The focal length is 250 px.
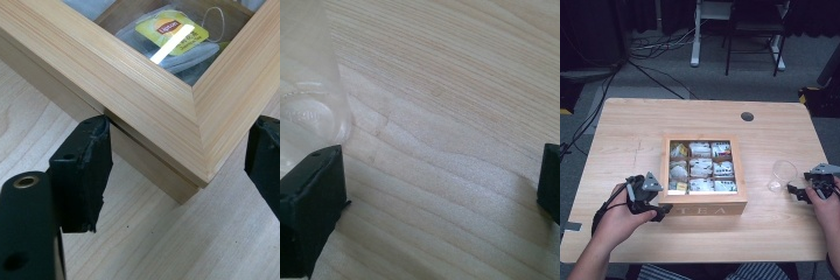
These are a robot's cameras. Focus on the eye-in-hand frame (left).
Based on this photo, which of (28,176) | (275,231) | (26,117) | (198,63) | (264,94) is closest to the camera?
(28,176)

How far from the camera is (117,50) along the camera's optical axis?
0.110 m

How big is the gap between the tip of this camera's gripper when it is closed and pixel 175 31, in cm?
5.9

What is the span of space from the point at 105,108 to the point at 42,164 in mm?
94

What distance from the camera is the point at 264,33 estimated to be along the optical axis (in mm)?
109

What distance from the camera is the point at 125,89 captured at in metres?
0.104

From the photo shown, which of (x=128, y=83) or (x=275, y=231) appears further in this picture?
(x=275, y=231)

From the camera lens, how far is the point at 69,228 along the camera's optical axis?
0.273 ft

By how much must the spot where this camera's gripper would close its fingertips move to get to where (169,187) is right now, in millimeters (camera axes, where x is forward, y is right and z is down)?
(29, -3, 24)

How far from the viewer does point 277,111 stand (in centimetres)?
17.3

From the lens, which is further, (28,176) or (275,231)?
(275,231)

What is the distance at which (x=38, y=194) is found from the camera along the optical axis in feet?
0.226

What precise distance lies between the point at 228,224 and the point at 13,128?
158 mm

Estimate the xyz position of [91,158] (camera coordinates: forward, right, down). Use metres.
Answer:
(0.082, -0.015, 0.006)

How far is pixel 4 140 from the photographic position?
0.183m

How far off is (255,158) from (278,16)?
6.9 cm

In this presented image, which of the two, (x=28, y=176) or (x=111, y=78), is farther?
(x=111, y=78)

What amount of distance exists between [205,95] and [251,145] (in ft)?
0.089

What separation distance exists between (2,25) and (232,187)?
5.87 inches

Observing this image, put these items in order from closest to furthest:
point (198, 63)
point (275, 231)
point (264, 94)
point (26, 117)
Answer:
point (264, 94) < point (198, 63) < point (275, 231) < point (26, 117)

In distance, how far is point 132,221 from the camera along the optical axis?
0.519ft

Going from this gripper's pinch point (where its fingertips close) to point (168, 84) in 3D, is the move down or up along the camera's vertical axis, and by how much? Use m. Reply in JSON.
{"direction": "up", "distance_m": 0.025}

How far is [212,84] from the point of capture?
0.102m

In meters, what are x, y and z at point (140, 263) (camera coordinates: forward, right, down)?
(0.150, 0.001, 0.073)

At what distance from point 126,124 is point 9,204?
0.050 metres

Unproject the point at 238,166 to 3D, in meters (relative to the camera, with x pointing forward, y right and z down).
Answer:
(0.163, 0.066, 0.017)

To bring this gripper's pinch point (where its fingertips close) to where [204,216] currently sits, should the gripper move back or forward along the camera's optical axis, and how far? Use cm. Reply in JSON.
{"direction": "forward", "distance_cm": 4.5}
